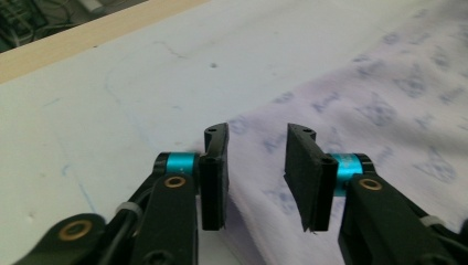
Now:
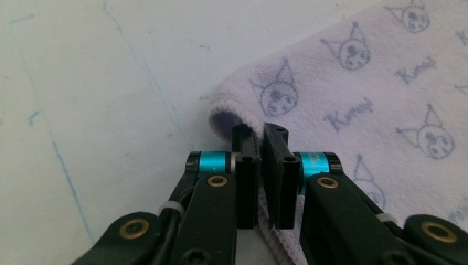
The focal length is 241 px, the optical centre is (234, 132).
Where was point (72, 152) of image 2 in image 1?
[92, 190]
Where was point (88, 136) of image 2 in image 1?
[103, 178]
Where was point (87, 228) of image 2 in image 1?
hidden
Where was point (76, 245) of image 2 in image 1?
hidden
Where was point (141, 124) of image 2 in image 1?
[137, 165]
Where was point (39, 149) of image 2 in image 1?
[70, 190]
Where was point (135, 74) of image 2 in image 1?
[130, 132]
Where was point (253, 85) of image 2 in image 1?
hidden
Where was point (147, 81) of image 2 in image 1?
[139, 136]
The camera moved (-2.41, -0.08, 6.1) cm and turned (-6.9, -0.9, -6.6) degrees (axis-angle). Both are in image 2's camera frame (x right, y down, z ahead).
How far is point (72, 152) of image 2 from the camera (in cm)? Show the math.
Match in image 1: (92, 190)
Lens distortion: small
With the camera's turn undone = (92, 190) rotated by (6.9, 0.9, 6.6) degrees = (96, 144)
Parallax in x = 96 - 72 = 24 px
Pixels from centre = 96 - 234 = -138 px
Depth = (focal length * move right - pixels from centre * move ahead) / parallax = (241 * (-2.41) - (-138) * 6.1) / 24 = (-580.81 - (-841.8)) / 24 = 260.99 / 24 = 10.9 cm
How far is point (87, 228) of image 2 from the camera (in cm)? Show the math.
Match in image 1: hidden, so can't triangulate
Depth ≈ 9.8 cm
